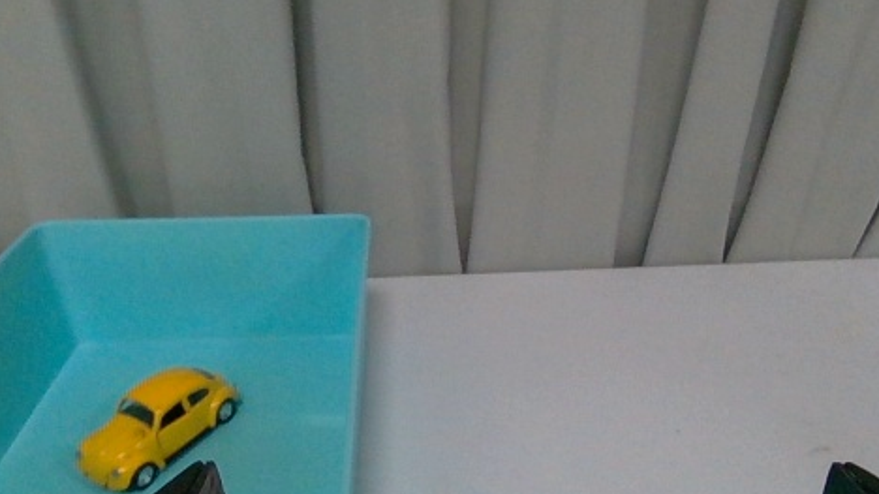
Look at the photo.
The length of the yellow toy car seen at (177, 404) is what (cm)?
About 9.1 cm
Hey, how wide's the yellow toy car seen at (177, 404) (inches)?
About 1.8 in
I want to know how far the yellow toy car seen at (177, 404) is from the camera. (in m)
About 0.444 m
